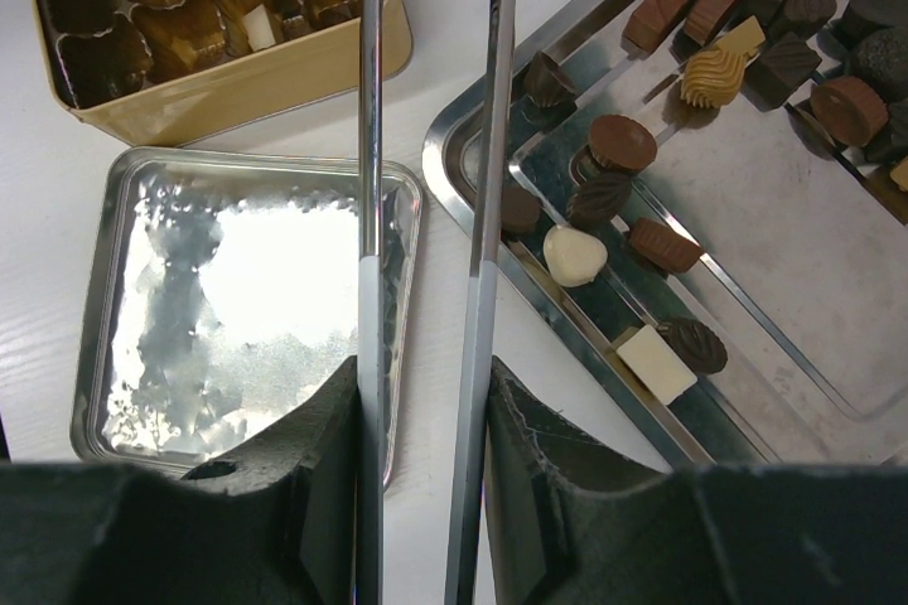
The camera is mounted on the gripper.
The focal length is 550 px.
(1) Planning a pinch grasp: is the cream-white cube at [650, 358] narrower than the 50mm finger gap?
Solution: Yes.
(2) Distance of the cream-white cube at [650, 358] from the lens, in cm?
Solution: 26.8cm.
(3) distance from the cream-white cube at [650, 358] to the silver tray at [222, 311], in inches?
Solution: 9.1in.
